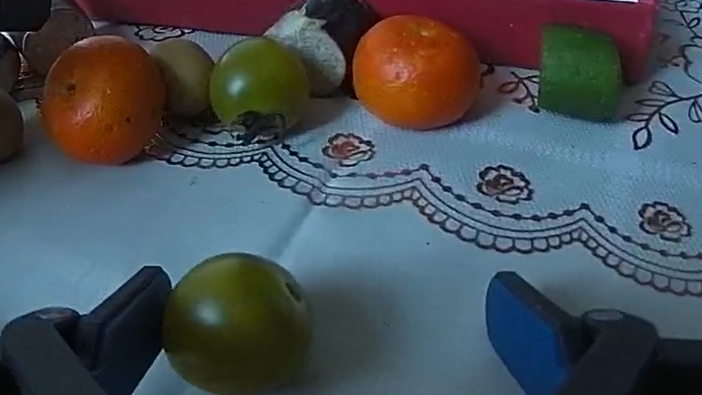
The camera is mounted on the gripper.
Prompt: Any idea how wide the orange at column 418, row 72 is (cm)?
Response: 4.4 cm

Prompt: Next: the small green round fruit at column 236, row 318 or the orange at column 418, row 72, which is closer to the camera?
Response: the small green round fruit

